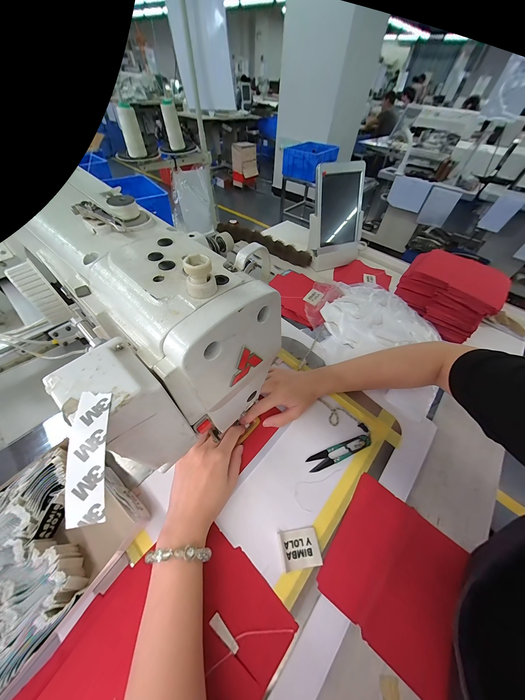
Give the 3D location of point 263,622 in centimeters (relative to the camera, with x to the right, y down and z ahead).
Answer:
(0.1, 28.2, 22.9)

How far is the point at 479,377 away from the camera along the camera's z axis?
28.8cm

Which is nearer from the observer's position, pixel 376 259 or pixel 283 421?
pixel 283 421

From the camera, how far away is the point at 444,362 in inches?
13.20

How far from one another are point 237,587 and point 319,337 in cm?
40.4

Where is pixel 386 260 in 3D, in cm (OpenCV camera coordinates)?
(40.1, -29.1, 71.5)

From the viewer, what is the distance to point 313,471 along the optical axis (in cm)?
31.8

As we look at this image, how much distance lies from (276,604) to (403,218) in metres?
2.84

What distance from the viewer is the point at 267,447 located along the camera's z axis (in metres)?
0.33

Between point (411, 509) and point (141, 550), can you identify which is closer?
point (141, 550)

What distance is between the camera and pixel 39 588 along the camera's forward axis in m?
0.22

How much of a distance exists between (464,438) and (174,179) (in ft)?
3.44

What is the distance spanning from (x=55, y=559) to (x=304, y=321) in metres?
0.50

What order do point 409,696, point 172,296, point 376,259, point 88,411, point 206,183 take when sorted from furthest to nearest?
point 206,183, point 376,259, point 409,696, point 172,296, point 88,411

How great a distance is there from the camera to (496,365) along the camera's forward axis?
279mm

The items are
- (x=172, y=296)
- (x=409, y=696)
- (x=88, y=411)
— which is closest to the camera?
(x=88, y=411)

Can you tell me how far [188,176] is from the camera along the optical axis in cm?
76.8

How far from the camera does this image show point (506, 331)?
1.842ft

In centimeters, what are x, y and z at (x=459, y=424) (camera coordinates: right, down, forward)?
(35.1, 13.2, 39.3)

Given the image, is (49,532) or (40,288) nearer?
(40,288)

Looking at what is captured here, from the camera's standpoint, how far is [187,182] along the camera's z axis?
0.77 metres

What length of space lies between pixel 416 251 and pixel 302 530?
2.47 metres

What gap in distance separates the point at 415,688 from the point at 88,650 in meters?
0.33
